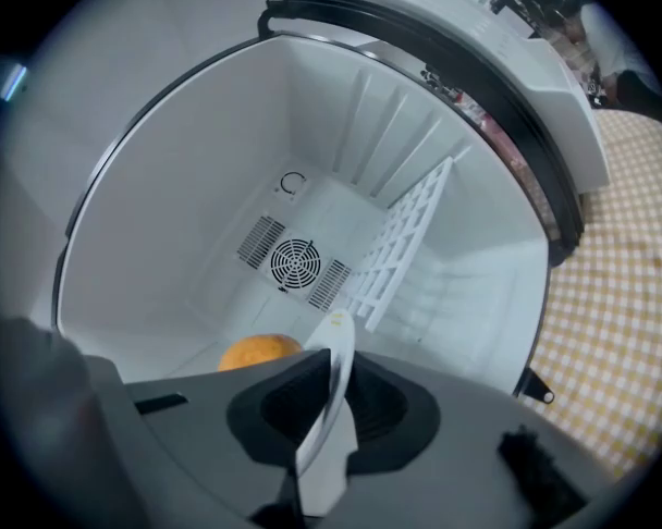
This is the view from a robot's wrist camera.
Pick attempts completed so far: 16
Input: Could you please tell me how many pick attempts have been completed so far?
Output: So far, 16 pick attempts have been completed.
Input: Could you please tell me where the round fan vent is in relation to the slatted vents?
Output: The round fan vent is between the two slatted vents.
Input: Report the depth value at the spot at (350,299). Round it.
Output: 18 centimetres.
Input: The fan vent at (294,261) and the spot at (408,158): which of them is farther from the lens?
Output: The fan vent at (294,261).
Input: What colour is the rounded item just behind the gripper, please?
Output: Orange
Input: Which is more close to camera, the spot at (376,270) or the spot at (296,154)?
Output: The spot at (376,270).
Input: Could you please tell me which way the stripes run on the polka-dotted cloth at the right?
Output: The cloth at the right is actually checkered, not striped or polka-dotted.
